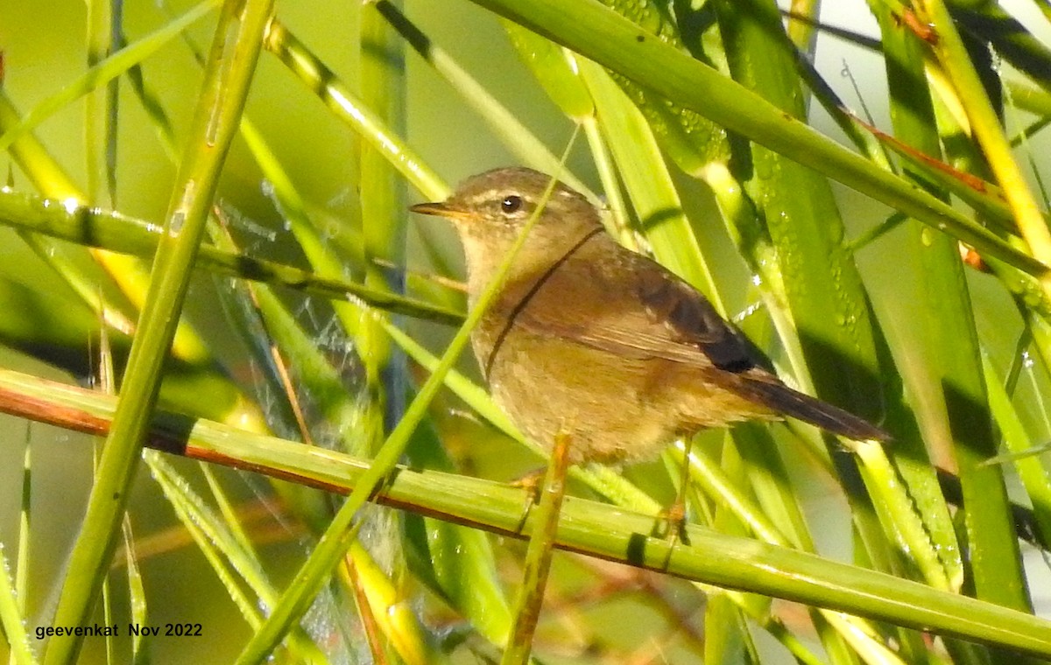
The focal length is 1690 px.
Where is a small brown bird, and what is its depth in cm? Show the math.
Location: (605, 332)
Opposite edges: (416, 206), (887, 437)
Apparent span = sqrt((887 - 416)**2 + (437 - 206)**2) = 525 px
Physical span ~ 11.0 cm
Depth = focal length * physical span / apparent span = 1690 * 11.0 / 525 = 35.4 cm
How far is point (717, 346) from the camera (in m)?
0.328
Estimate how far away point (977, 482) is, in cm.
27.2
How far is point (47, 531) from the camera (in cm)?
44.7
